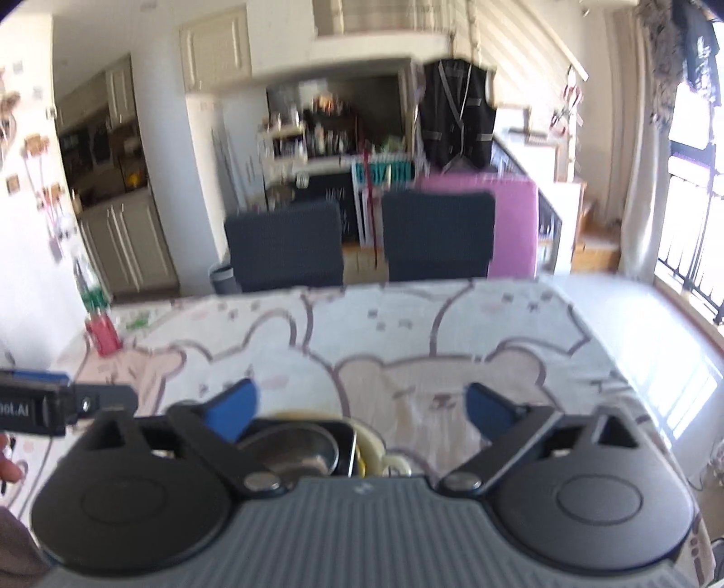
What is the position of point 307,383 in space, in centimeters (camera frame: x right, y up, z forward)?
(-8.5, -11.8, 50.6)

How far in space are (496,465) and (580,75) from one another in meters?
2.53

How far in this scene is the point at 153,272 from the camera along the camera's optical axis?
239.7 cm

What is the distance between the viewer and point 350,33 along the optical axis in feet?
4.80

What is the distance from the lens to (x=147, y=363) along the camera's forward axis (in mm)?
570

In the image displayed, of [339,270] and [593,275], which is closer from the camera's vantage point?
[339,270]

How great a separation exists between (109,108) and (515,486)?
2915mm

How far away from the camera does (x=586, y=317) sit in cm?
175.2

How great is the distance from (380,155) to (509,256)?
1.01 metres

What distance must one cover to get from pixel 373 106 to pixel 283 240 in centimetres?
166.5

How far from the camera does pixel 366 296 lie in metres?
0.71

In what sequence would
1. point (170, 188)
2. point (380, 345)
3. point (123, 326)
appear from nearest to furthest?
point (380, 345) < point (123, 326) < point (170, 188)

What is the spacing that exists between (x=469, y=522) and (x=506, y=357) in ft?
1.68

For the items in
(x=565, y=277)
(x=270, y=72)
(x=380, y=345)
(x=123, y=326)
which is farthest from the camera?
(x=565, y=277)

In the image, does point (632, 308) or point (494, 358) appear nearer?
point (494, 358)

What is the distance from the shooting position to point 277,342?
1.969ft

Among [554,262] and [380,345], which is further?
[554,262]

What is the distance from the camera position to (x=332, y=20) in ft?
4.77

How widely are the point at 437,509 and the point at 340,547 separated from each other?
18mm

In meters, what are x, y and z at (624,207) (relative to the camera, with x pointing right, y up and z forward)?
(2.213, 0.840, 2.116)

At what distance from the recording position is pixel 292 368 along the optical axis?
1.758ft

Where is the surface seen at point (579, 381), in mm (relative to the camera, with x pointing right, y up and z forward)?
(334, -116, 430)

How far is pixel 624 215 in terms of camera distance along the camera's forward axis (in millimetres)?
2009
